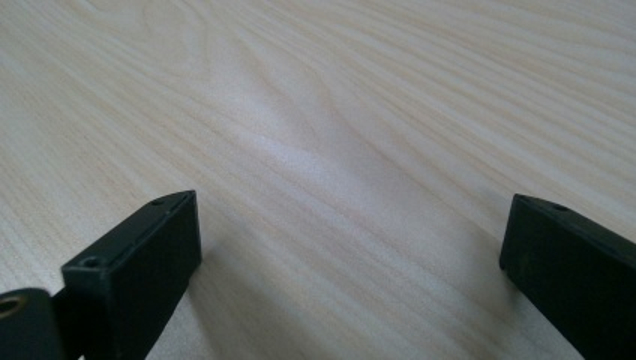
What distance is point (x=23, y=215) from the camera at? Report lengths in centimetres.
10.5

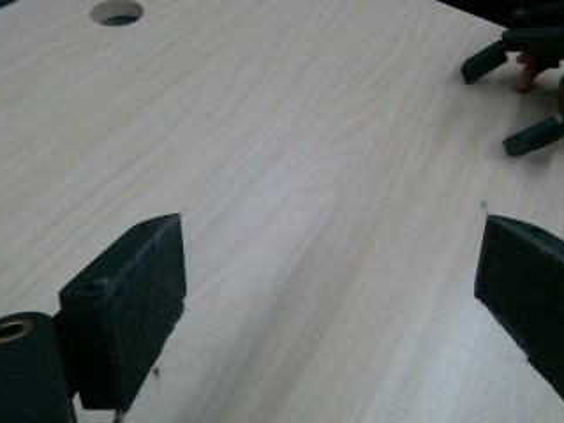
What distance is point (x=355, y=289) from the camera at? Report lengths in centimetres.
24.2

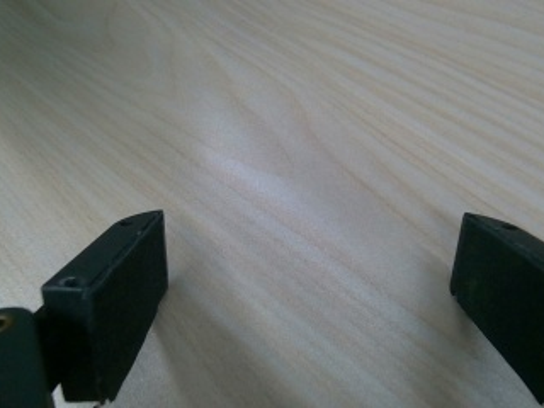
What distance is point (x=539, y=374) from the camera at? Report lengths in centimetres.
6.6

